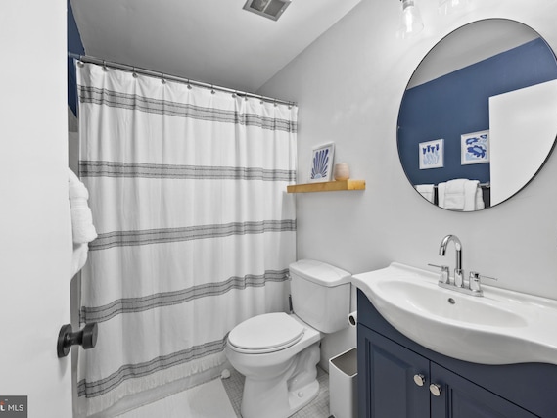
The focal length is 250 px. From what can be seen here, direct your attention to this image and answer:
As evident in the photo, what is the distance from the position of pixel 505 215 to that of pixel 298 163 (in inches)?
54.7

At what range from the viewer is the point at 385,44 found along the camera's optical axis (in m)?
1.39

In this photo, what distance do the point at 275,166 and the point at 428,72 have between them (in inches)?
44.9

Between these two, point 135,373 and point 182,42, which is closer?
point 135,373

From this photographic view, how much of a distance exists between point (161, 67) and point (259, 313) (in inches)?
88.1

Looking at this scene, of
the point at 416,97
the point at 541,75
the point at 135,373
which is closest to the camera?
the point at 541,75

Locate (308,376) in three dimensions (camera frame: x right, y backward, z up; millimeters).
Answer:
(200, -1684, -1115)

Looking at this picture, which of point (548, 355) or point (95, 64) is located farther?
point (95, 64)

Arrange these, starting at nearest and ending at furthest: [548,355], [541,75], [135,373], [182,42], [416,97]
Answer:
[548,355] < [541,75] < [416,97] < [135,373] < [182,42]

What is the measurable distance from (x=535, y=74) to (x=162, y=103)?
1.79 m

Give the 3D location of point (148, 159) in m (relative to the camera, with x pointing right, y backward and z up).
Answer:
(-0.81, -1.55, 0.31)

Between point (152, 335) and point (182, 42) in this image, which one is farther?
point (182, 42)

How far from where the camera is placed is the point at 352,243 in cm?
160

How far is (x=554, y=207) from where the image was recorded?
2.88 feet

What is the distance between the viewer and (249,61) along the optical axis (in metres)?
2.09

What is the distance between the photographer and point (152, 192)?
156cm

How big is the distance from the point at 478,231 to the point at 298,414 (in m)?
1.39

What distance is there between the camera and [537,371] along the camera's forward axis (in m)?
0.67

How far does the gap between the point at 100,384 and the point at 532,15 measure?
8.48ft

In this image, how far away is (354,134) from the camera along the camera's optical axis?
1581mm

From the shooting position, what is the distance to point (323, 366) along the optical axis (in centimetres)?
186

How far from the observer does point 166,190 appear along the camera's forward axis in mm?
1597

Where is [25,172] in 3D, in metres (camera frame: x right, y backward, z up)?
(-0.43, -0.42, 0.06)
